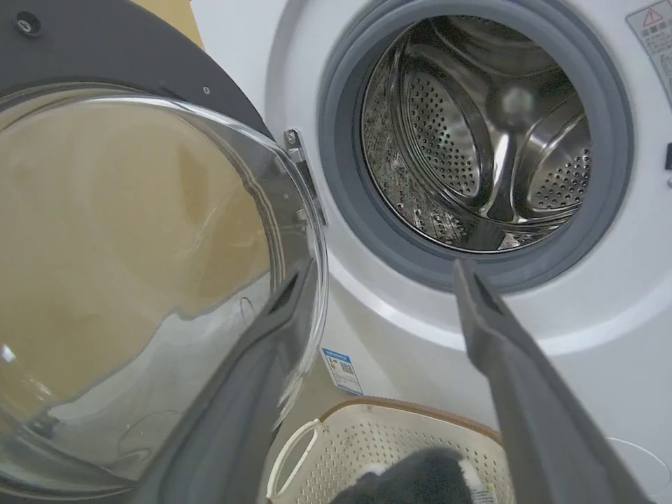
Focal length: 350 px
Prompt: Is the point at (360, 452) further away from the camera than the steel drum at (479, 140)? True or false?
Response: False.

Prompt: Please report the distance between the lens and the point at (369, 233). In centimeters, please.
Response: About 46.9 centimeters.

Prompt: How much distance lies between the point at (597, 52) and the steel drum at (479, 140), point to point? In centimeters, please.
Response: About 45.2 centimeters.

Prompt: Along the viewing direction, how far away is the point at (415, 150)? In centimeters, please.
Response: About 74.8 centimeters.

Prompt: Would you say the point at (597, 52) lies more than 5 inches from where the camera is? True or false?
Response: True.

